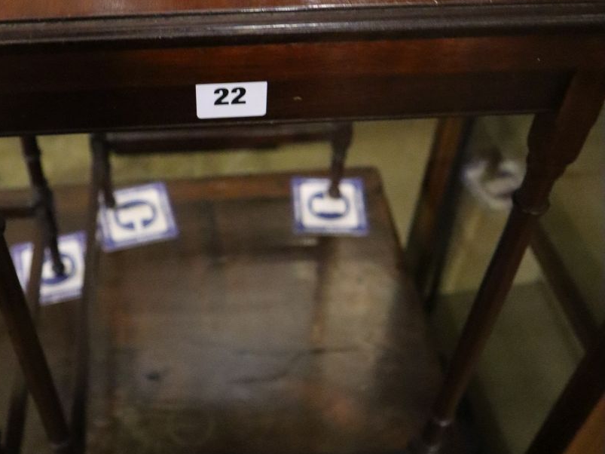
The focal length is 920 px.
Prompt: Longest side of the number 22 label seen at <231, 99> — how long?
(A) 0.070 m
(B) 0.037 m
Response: (B) 0.037 m

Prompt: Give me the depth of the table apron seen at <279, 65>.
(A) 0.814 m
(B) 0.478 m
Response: (B) 0.478 m

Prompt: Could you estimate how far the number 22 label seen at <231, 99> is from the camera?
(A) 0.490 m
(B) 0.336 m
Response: (A) 0.490 m

